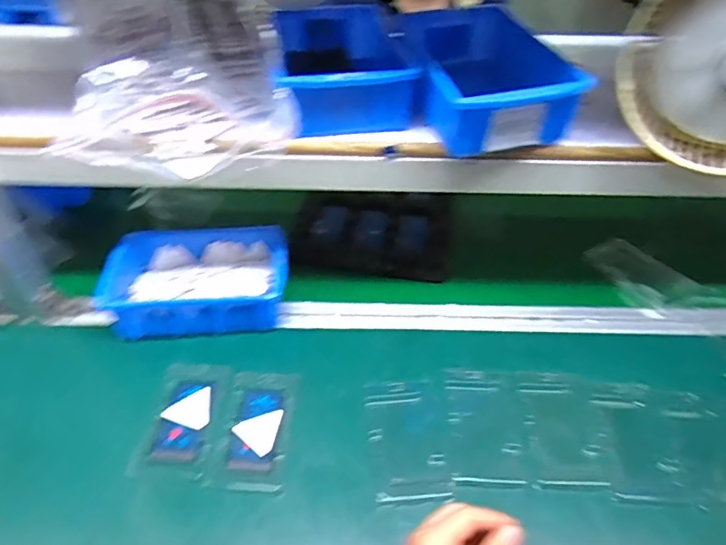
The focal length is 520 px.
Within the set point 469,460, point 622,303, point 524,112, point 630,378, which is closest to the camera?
point 524,112

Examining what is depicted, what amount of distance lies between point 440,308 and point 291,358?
0.647ft

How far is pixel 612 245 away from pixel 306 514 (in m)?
0.55

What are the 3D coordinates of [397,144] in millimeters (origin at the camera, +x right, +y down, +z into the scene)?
(34, -126, 512)

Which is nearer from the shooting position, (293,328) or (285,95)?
(285,95)

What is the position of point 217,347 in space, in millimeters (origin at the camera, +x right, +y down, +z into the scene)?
(-168, 87, 601)

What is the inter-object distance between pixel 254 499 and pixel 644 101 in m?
0.52

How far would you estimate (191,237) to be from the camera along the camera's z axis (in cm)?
67.2

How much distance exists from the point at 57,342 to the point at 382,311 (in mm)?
389

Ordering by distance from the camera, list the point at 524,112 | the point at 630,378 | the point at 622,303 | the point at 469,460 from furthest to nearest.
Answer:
the point at 622,303 > the point at 630,378 > the point at 469,460 > the point at 524,112

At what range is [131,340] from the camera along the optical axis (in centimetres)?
60.1

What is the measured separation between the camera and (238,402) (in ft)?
1.81

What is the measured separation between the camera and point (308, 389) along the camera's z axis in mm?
557

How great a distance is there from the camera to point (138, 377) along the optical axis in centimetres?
57.4

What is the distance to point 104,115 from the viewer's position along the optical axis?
1.632 feet

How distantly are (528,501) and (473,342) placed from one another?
18.0cm

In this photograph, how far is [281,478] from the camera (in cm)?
49.8

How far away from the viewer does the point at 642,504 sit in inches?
19.18

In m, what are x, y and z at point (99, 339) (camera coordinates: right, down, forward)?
(-0.308, 0.079, 0.610)

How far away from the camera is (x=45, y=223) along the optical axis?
2.204 ft

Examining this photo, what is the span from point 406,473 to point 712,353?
15.51 inches

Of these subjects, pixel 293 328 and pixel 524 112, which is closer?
pixel 524 112

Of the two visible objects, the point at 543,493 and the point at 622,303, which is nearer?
the point at 543,493
